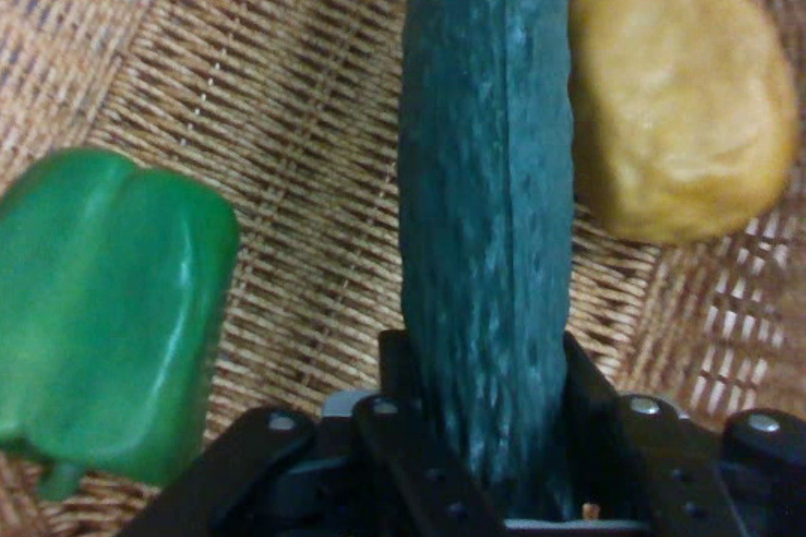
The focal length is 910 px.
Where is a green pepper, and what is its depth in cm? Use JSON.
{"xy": [86, 315], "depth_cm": 20.4}
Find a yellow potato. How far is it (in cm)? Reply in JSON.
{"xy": [679, 77], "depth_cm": 22.7}
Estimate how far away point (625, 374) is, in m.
0.26
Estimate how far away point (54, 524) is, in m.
0.25
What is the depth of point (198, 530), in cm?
10.6
